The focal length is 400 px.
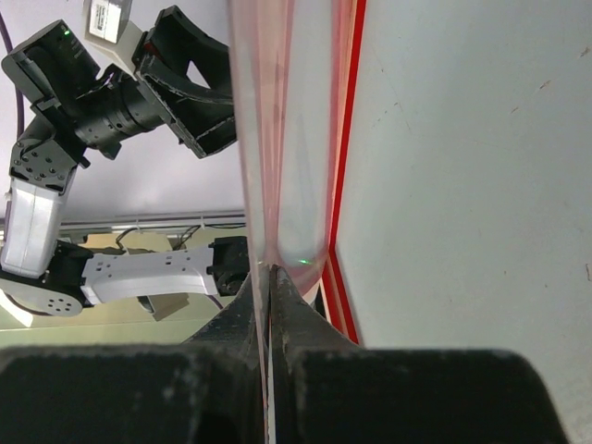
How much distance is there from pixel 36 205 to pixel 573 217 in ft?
1.631

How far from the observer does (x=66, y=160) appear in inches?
15.94

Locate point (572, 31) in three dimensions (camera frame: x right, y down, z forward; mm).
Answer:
(76, -52, 114)

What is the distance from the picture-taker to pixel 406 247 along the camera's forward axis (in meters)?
0.241

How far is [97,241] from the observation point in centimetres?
98.9

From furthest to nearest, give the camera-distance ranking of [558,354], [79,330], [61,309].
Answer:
[79,330]
[61,309]
[558,354]

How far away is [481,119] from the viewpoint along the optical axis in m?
0.159

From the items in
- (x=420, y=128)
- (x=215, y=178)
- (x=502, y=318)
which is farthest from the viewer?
(x=215, y=178)

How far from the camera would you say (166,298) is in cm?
98.3

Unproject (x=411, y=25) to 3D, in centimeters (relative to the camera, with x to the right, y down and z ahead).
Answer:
(6.3, -10.8, 22.2)

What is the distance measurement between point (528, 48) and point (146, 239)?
3.216 ft

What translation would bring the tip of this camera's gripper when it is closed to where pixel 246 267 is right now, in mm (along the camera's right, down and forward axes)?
(-61, 48, 416)

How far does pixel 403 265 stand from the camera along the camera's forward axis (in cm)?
24.6

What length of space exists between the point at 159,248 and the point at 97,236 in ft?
0.510

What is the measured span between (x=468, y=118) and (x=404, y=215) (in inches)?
3.34

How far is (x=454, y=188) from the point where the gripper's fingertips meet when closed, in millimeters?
93

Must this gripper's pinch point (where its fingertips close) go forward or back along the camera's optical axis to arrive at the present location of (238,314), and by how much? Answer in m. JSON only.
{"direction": "back", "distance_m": 0.056}

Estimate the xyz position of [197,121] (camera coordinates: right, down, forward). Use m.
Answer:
(-0.093, -0.094, 0.370)

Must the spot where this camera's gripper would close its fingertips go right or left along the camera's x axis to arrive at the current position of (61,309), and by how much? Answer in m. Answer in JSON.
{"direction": "left", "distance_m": 0.325}

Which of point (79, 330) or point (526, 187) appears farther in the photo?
point (79, 330)

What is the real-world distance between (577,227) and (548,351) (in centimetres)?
4.1

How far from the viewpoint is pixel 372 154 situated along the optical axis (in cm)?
30.3

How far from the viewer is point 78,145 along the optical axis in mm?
411

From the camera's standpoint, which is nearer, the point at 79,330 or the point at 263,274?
the point at 263,274

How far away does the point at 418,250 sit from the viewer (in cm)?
22.4

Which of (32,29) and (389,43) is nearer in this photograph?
(389,43)

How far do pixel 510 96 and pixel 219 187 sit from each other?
806 mm
